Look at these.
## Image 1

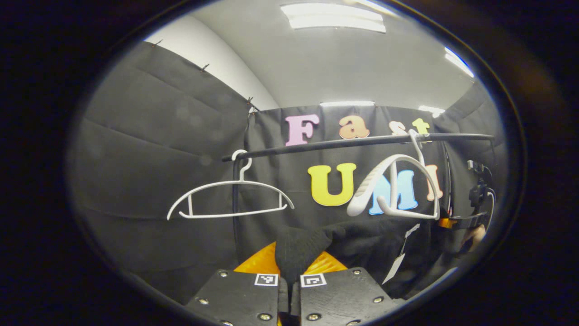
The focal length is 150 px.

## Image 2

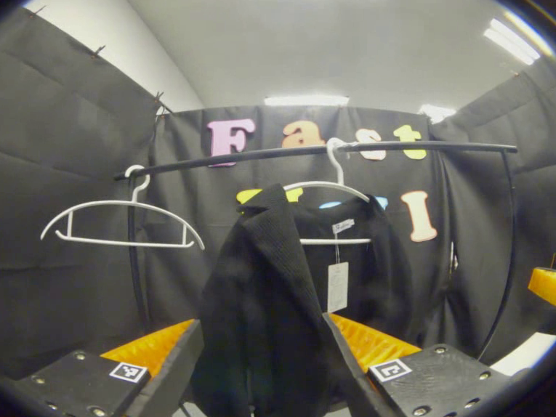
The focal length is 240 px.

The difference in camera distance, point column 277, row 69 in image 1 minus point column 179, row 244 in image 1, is 56 inches.
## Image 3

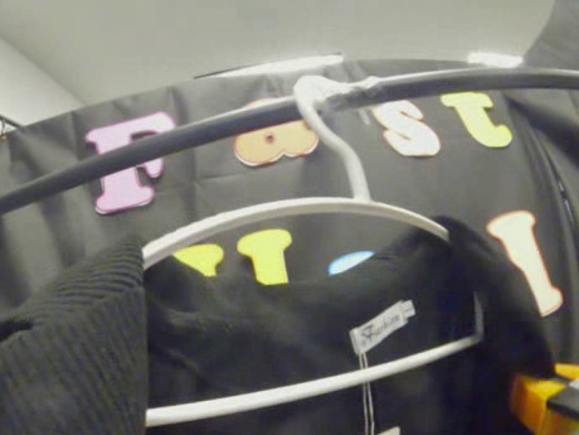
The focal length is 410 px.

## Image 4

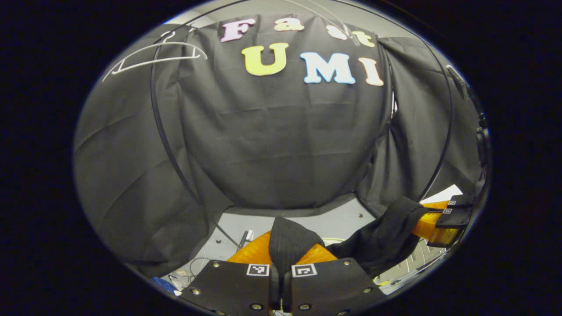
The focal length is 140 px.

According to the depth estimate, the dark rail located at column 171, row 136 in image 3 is 11 inches from the camera.
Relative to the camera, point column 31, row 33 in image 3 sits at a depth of 76 inches.
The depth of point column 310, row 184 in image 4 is 39 inches.
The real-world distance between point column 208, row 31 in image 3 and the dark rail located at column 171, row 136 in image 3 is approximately 103 inches.
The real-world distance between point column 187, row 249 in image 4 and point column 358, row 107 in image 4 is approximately 66 inches.
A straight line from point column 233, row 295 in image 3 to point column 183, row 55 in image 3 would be 113 inches long.
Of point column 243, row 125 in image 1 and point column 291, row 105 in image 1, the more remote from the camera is point column 291, row 105 in image 1.
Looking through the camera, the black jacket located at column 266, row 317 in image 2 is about 10 inches away.
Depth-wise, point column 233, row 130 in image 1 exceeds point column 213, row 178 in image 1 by 10 inches.
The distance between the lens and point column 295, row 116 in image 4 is 32 inches.
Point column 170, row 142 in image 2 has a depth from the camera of 50 inches.
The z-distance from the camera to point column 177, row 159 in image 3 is 45 inches.
